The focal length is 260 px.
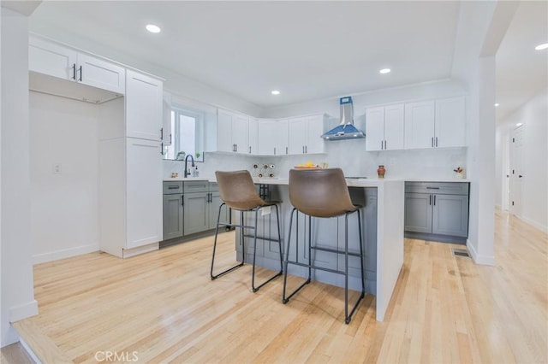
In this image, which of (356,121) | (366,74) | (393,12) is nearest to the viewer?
(393,12)

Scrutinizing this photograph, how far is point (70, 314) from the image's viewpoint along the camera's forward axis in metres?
1.82

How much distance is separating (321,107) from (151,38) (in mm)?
3506

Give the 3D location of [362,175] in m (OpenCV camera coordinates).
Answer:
(1.72, -0.12, 5.07)

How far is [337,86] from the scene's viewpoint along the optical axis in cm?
472

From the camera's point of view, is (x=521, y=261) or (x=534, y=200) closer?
(x=521, y=261)

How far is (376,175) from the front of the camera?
4.93 metres

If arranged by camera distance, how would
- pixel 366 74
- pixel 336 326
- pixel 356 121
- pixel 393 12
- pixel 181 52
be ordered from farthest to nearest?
pixel 356 121 → pixel 366 74 → pixel 181 52 → pixel 393 12 → pixel 336 326

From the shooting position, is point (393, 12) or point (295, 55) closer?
point (393, 12)

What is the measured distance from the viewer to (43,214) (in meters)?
2.90

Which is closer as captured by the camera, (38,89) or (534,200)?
(38,89)

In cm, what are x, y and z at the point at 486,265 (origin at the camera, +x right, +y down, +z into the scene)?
(226, 89, 278)

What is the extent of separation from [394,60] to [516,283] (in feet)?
9.66

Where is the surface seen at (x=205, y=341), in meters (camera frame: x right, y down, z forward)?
(-0.40, 0.93, 1.51)

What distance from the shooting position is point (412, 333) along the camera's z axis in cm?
157

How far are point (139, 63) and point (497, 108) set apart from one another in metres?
7.38

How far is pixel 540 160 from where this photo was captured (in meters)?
4.59

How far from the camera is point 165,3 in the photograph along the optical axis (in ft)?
7.96

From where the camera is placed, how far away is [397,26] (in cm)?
279

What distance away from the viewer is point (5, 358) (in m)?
1.43

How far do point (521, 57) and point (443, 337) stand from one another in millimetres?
3914

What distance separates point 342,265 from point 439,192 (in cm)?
253

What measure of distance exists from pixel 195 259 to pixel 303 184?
72.2 inches
